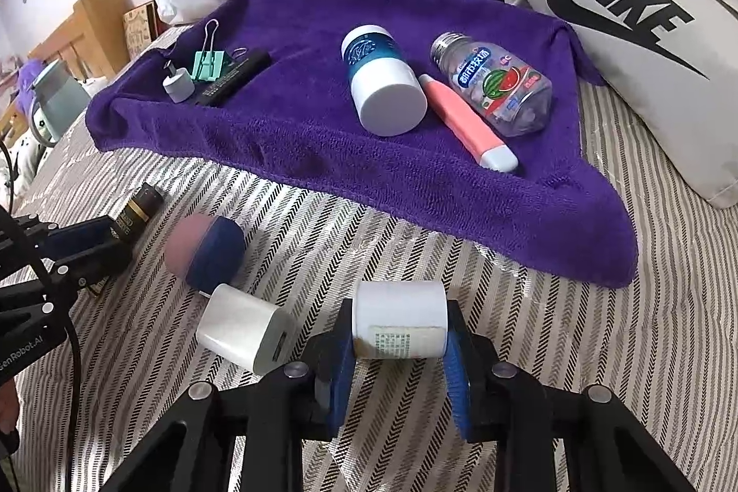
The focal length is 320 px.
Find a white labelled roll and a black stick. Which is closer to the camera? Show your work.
White labelled roll: at (399, 306), depth ≈ 10.0 cm
Black stick: at (238, 77), depth ≈ 19.4 cm
Depths: 10.0 < 19.4
Answer: white labelled roll
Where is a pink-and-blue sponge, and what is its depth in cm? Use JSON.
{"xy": [207, 249], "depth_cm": 11.9}
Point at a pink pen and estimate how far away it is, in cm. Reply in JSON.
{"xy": [467, 124], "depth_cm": 15.9}
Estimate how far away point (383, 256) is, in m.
0.14
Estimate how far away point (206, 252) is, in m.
0.12
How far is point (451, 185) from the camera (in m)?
0.12
